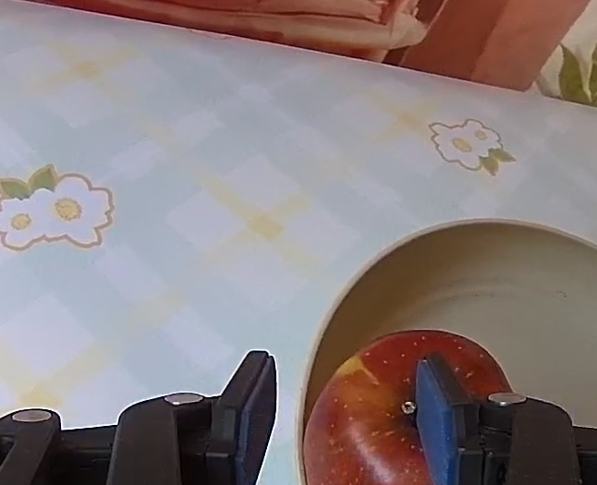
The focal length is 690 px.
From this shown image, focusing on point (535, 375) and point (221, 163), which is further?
point (221, 163)

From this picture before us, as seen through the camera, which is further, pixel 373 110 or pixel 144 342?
pixel 373 110

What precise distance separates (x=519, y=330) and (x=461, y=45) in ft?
0.919

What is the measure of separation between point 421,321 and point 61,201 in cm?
13.7

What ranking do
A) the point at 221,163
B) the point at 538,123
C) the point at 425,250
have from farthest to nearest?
the point at 538,123
the point at 221,163
the point at 425,250

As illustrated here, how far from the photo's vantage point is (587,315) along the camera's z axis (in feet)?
0.886

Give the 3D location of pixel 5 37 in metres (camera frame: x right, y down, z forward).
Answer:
(-0.133, -0.090, 0.282)

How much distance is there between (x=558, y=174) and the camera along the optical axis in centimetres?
34.2

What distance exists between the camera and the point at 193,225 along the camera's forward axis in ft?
0.831

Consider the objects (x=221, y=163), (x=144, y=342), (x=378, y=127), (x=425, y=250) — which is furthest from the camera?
(x=378, y=127)

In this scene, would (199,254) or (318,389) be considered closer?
(318,389)

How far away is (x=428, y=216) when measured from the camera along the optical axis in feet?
0.960

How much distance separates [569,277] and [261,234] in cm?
12.7

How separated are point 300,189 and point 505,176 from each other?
0.111 metres

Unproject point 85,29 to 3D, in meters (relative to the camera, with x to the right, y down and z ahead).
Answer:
(-0.100, -0.098, 0.303)

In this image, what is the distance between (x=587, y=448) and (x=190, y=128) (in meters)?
0.220

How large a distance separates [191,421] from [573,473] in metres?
0.059

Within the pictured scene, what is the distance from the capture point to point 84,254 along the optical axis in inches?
9.11

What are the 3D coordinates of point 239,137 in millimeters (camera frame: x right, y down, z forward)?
(-25, -44, 288)

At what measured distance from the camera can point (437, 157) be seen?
1.047 feet

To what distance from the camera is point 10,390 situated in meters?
0.195

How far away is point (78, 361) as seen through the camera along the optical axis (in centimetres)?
20.8

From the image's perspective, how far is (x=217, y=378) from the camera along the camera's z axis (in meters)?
0.220
